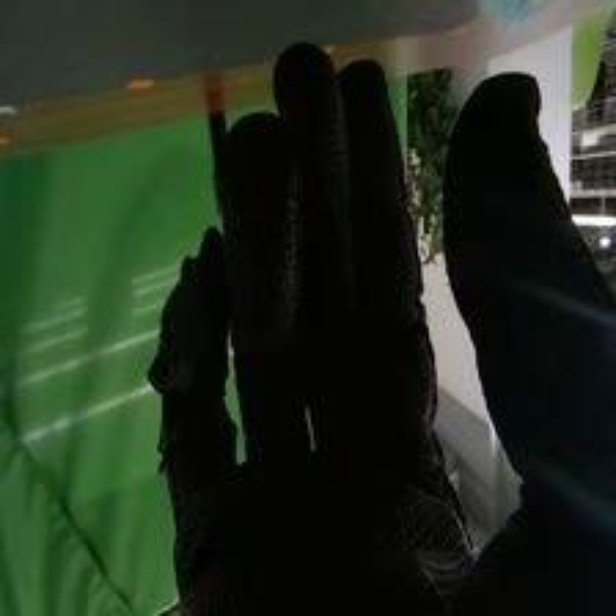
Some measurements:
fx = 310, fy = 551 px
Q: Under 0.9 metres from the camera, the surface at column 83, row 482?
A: No.
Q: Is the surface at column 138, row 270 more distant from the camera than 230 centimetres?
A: No.
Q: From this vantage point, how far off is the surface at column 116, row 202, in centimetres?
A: Around 113.5 centimetres.
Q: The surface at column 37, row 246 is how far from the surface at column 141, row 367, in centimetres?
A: Around 40.3 centimetres.
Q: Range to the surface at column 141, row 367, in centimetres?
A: Around 121.1 centimetres.
